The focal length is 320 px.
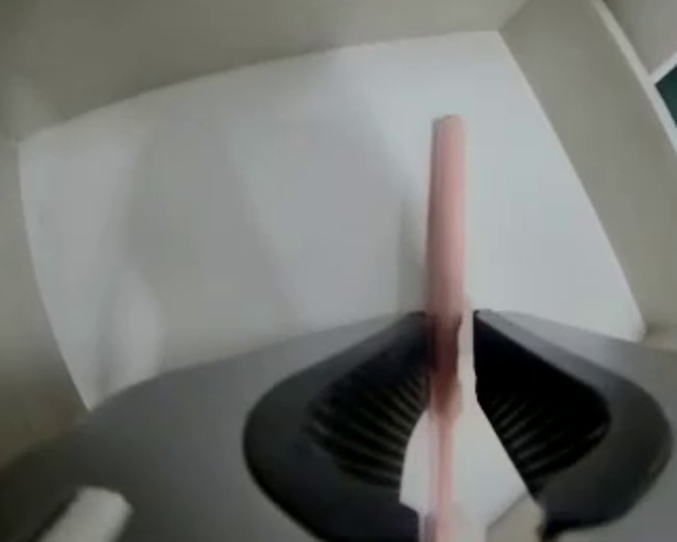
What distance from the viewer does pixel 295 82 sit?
0.113 meters

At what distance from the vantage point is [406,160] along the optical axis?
12.0 centimetres

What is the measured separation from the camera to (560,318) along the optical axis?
0.133 m

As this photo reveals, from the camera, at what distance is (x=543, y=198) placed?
0.424 ft

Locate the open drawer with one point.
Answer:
[223, 185]

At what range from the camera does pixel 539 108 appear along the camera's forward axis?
12.6 centimetres

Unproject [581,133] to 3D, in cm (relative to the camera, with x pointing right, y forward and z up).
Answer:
(11.9, 11.5, 6.3)

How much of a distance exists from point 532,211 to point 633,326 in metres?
0.102

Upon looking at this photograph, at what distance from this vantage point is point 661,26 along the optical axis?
0.061 metres

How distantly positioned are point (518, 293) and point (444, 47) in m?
0.124

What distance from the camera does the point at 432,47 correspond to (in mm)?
119

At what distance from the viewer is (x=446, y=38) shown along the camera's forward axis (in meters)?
0.119

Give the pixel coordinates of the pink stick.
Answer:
[448,217]

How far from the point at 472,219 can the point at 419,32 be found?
0.302ft

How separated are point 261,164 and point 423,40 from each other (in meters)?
0.095

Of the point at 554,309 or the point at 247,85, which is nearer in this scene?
the point at 247,85

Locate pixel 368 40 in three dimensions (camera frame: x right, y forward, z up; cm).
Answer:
(0.7, 11.4, 9.8)
